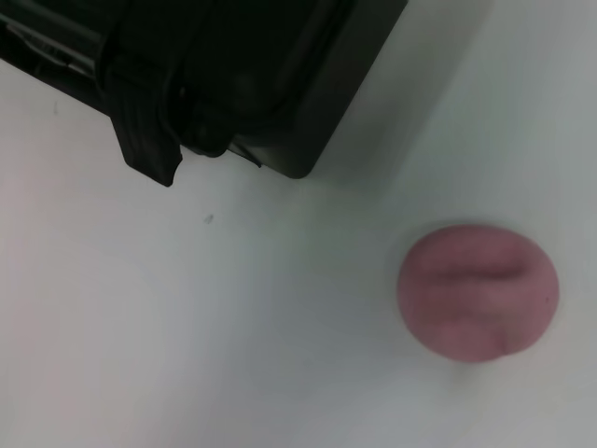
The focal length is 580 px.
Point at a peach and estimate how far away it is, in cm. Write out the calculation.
Position in the image: (477, 291)
Edges: (477, 225), (477, 362)
Apparent size = 362 - 225 = 137 px
Actual size ≈ 6.3 cm
Distance = focal length × actual size / apparent size = 580 × 6.3 / 137 = 26.7 cm
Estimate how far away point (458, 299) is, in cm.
26.4
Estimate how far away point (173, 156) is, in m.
0.21
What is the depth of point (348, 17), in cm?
20.8
